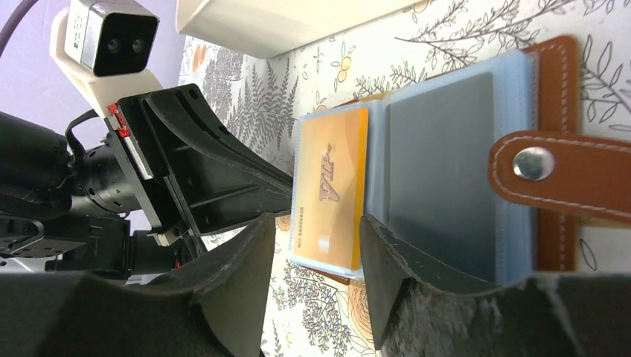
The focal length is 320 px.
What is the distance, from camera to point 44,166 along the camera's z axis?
0.21 m

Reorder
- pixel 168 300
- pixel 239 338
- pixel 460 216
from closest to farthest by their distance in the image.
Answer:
pixel 168 300 → pixel 239 338 → pixel 460 216

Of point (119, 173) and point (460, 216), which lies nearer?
point (460, 216)

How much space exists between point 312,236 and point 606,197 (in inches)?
5.02

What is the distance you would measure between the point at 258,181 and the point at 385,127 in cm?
9.3

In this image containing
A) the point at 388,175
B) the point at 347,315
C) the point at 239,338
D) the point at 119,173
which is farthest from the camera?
the point at 119,173

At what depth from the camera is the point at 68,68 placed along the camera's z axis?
0.19 meters

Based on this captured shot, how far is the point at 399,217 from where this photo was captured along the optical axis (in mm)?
146

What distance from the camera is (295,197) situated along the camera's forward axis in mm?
189

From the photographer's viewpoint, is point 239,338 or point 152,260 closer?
point 239,338

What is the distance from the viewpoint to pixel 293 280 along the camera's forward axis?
23.2 centimetres

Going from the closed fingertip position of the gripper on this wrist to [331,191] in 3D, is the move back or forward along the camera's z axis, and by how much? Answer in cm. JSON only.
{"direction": "forward", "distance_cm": 2.8}

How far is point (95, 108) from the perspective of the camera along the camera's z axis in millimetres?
196

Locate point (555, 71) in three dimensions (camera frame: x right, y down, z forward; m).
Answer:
(0.079, -0.037, 0.106)

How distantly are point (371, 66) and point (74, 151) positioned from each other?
0.22 metres

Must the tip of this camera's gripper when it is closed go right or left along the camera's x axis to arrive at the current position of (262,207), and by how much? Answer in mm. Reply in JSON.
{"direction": "left", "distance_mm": 37}

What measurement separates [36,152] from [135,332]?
23.1 cm

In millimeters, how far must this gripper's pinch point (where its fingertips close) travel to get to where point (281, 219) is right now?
109

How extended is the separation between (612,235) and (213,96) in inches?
16.78

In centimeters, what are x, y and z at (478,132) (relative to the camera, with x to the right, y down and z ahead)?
(6.0, -1.9, 12.0)

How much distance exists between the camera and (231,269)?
0.268ft

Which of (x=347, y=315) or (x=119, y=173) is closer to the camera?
(x=347, y=315)

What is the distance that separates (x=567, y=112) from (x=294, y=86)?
0.19m

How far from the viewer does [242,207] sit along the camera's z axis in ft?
0.72

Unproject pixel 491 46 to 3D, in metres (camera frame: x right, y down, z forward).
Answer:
(0.070, -0.055, 0.130)

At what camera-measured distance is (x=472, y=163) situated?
12.1cm

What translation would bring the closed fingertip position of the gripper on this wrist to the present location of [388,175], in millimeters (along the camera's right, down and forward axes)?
(34, -21, 3)
